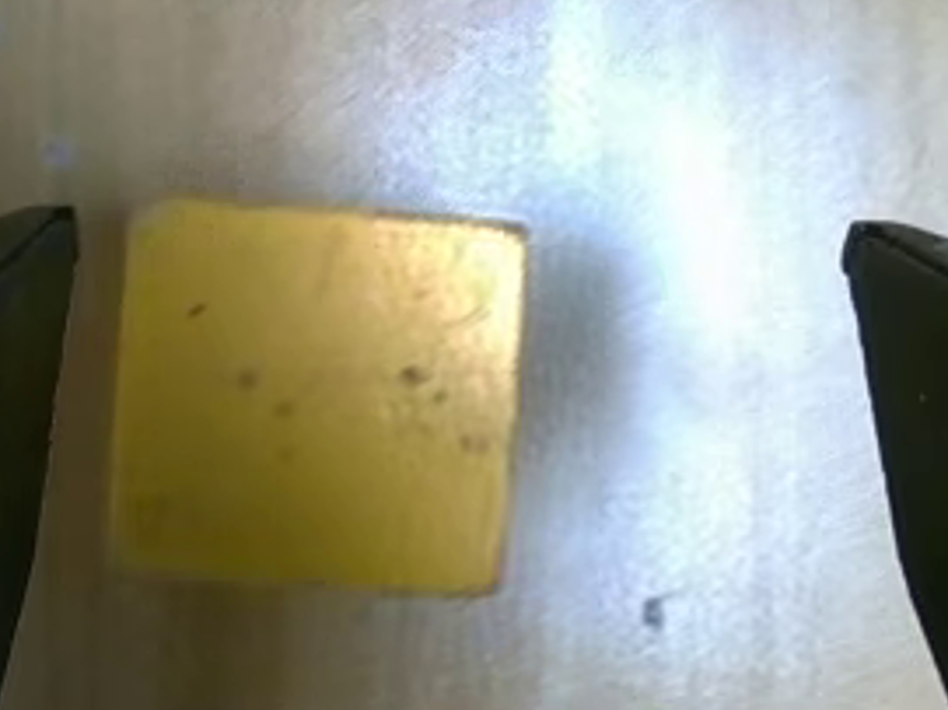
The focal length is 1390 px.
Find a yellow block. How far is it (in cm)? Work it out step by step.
Position in the image: (316, 358)
Edges: (120, 384), (514, 411)
Size in the image = sqrt((514 - 120)**2 + (411 - 384)**2) = 395 px
Physical size ~ 3.5 cm
Distance from the camera = focal length * physical size / size in the image = 1390 * 3.5 / 395 = 12.3 cm
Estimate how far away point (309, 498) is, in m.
0.12
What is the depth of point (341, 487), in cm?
12.0
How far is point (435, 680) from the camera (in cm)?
16.5
